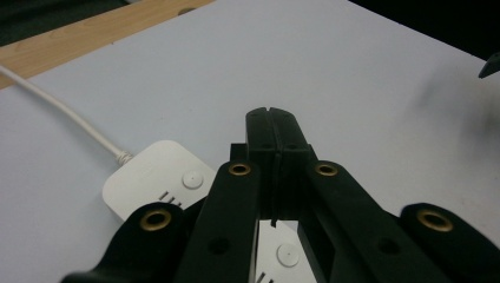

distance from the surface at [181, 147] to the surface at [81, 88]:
150 mm
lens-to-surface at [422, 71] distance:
380 mm
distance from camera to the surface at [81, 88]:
270 mm
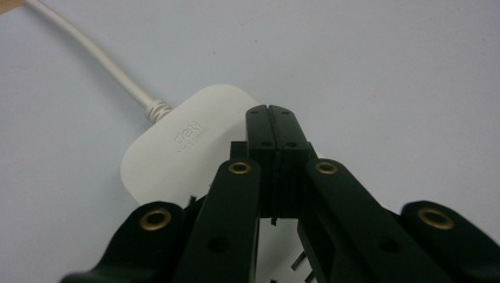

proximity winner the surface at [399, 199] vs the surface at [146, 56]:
the surface at [399, 199]
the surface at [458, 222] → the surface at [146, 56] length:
185 mm
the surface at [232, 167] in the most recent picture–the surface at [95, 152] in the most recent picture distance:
103 mm
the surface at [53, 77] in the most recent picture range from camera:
165 mm
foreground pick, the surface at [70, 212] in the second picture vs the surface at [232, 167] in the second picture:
the surface at [232, 167] in the second picture
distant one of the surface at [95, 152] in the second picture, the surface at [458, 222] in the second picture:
the surface at [95, 152] in the second picture
